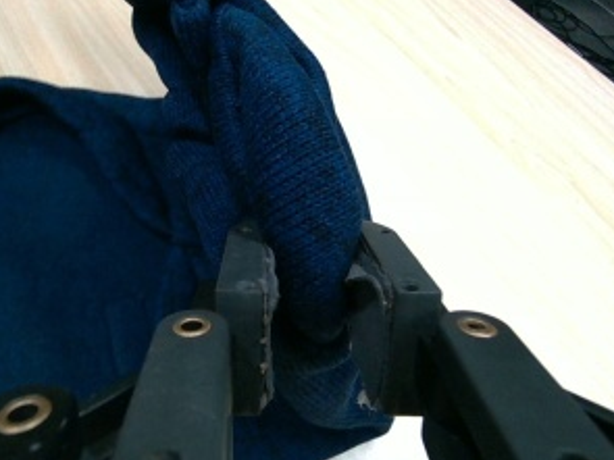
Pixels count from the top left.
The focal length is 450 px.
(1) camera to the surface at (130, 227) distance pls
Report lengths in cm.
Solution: approx. 22.1 cm
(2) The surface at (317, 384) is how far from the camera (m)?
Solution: approx. 0.117 m
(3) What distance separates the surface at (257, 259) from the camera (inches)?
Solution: approx. 3.4 in
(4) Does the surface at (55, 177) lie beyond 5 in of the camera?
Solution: yes
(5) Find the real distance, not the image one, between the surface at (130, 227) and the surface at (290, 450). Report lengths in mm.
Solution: approx. 128 mm
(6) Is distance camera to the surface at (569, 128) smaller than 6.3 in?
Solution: no
